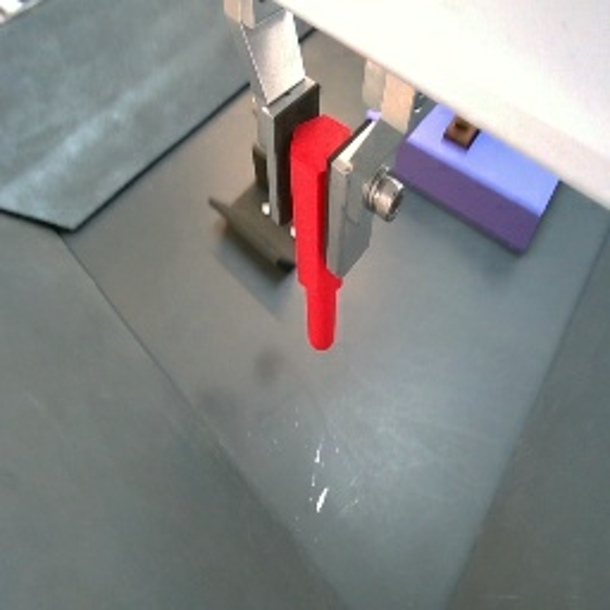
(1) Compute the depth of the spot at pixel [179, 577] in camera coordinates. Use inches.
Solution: about 9.7 in
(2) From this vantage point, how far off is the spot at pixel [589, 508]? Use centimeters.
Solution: about 26.8 cm
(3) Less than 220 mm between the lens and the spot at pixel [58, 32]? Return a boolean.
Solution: false
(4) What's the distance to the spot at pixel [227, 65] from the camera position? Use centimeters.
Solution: about 61.6 cm
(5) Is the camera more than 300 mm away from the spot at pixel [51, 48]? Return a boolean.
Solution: true
